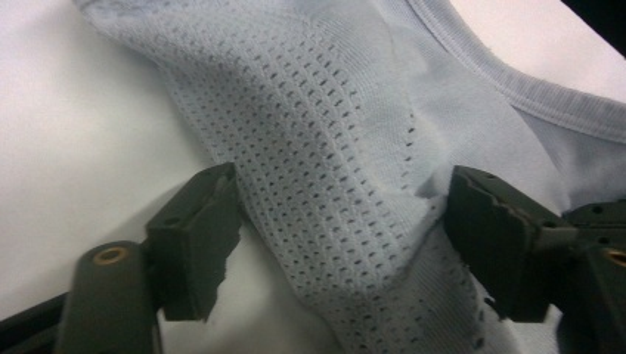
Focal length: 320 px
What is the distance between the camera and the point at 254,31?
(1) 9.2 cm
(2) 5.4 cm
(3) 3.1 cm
(1)
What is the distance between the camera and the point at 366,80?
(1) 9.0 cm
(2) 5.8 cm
(1)
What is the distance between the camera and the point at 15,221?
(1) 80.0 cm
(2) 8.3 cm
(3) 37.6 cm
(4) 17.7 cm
(2)
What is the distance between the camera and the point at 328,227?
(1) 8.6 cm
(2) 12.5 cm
(1)
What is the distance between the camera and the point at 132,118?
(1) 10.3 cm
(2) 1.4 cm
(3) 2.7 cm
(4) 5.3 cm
(1)
